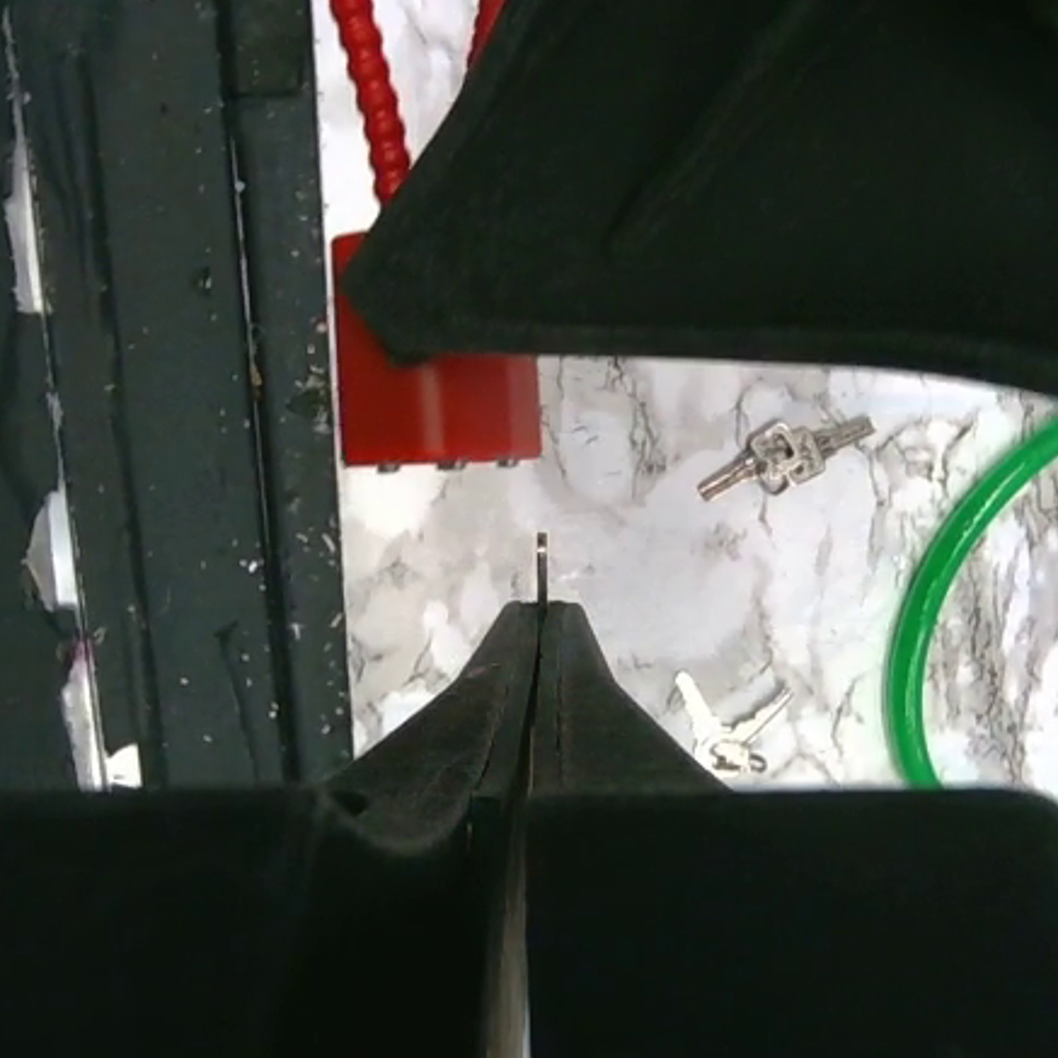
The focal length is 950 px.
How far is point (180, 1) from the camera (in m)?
0.301
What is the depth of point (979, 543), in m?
0.386
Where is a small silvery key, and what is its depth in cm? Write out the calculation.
Position in the image: (785, 453)
Edge pixels: (701, 496), (859, 417)
Apparent size = √((859 - 701)² + (496 - 417)²) = 177 px
Real size ≈ 7.0 cm
Depth = focal length · real size / apparent size = 950 · 7.0 / 177 = 37.6 cm
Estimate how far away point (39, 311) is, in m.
0.301
